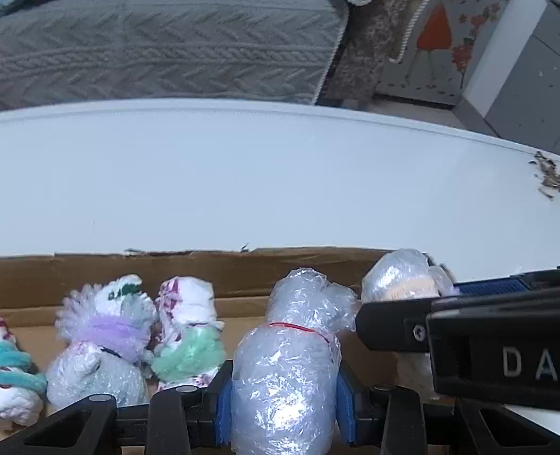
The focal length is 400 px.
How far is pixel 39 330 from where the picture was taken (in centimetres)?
16.7

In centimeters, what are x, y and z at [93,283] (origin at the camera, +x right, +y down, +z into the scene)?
(-8.1, 2.1, 15.7)

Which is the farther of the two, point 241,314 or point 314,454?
point 241,314

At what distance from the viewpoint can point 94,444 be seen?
2.68 inches

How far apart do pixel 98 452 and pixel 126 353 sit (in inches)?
2.94

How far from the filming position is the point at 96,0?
2.104ft

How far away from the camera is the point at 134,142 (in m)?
0.273

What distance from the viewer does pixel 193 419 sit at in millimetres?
95

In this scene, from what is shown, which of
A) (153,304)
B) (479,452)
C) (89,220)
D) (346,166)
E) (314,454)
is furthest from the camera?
(346,166)

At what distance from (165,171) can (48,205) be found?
0.082 metres

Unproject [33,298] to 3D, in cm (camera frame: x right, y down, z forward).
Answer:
(-11.7, 2.8, 16.0)

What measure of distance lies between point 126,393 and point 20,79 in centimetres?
84.1

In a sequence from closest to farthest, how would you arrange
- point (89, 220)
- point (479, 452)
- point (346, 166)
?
point (479, 452), point (89, 220), point (346, 166)

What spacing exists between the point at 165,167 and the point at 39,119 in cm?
12.7

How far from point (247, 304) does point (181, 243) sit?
6.1 cm

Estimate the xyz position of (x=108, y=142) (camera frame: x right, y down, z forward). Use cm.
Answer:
(-12.5, -6.6, 26.7)

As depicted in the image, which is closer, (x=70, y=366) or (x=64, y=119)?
(x=70, y=366)

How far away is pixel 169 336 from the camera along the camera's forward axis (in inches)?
5.96

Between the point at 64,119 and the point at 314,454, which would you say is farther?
the point at 64,119

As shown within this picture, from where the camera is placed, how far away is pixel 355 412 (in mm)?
99

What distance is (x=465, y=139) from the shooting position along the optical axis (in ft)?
1.313

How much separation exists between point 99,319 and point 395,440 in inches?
4.75

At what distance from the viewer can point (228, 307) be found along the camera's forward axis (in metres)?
0.187
